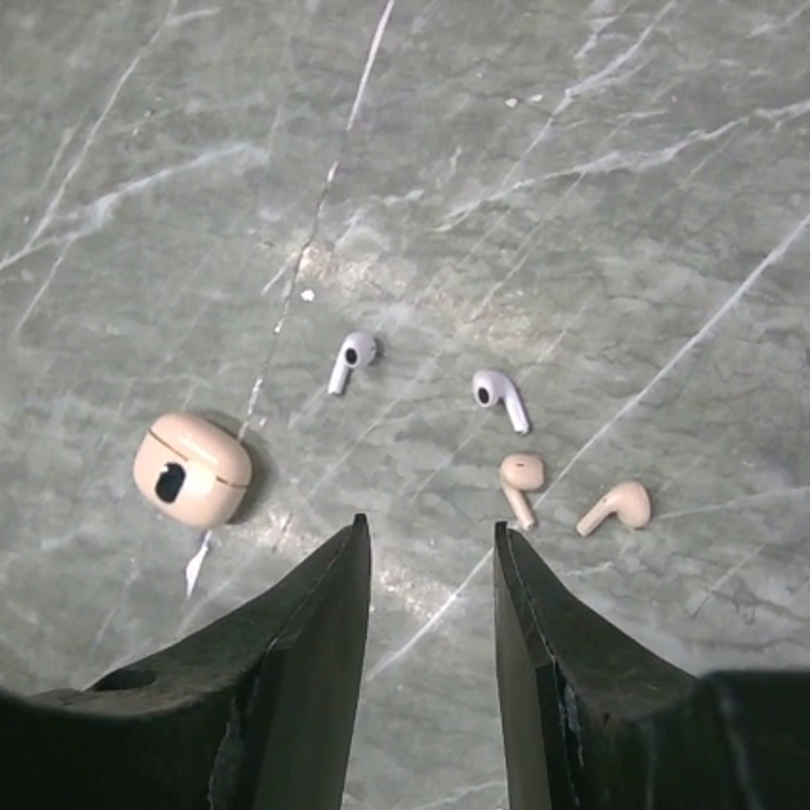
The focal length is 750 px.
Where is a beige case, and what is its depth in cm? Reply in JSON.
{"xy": [189, 466], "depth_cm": 32.8}
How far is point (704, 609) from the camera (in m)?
0.296
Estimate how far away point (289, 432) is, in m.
0.342
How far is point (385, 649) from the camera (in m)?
0.330
